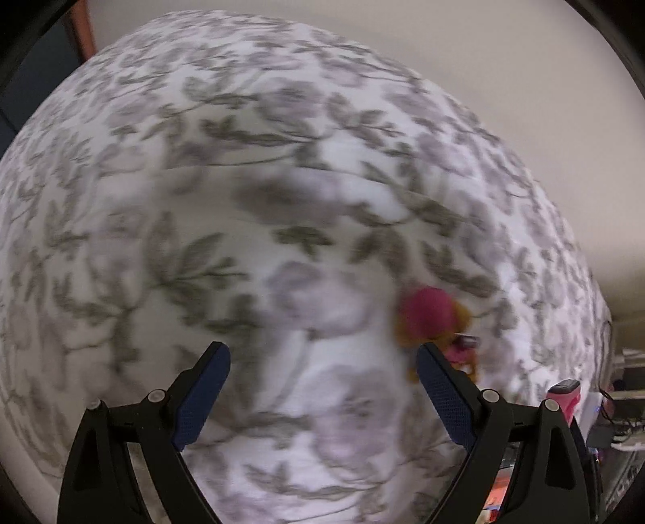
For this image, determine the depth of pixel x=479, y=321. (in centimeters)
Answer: 18.2 centimeters
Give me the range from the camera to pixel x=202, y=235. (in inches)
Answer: 6.3 inches
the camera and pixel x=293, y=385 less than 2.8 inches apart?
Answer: No
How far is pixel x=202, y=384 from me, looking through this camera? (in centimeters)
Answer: 8.3 centimeters
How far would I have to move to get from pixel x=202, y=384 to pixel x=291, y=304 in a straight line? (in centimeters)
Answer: 8.6 centimeters
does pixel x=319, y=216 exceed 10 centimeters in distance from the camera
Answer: Yes
